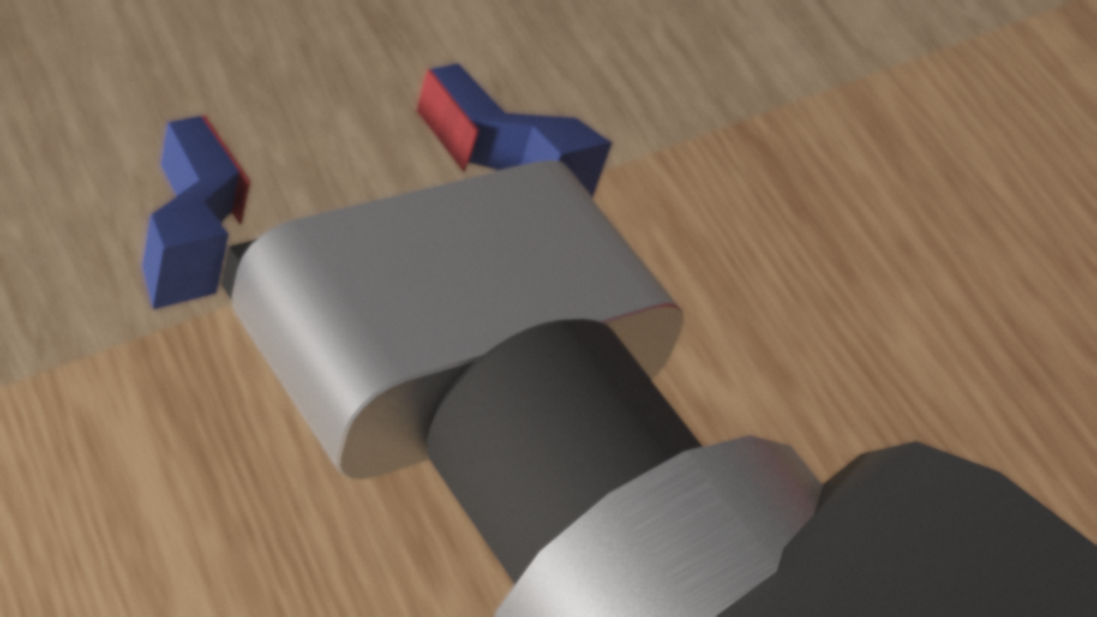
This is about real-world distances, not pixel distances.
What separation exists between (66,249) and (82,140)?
0.158 meters

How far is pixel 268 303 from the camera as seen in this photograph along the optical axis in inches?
19.80

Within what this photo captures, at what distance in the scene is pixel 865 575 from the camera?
1.394 feet

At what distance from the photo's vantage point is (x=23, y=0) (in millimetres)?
2453

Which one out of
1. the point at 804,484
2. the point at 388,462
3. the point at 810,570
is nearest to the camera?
the point at 810,570

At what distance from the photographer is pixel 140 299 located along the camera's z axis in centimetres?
213.5

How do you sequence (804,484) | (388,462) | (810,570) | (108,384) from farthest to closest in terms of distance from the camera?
(108,384), (388,462), (804,484), (810,570)

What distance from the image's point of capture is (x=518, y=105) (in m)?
2.273

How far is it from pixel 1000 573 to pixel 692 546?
0.062 metres

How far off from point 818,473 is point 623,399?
465 millimetres

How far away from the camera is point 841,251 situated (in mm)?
1016

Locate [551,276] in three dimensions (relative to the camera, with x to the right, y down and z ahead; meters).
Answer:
(0.001, -0.008, 0.518)

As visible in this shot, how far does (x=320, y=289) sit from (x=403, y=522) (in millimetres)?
448

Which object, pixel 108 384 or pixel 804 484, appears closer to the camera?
pixel 804 484

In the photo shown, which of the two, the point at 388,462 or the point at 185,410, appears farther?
the point at 185,410

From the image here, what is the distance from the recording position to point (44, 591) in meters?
0.925

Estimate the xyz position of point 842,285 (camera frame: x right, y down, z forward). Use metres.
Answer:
(0.136, -0.010, 1.002)

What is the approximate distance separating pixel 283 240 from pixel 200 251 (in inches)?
0.82

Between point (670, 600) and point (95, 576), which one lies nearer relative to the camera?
point (670, 600)

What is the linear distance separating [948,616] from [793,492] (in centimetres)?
5.1

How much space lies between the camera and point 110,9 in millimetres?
2429

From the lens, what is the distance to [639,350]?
530 mm

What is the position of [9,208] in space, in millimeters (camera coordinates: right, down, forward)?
(-554, -103, 2234)
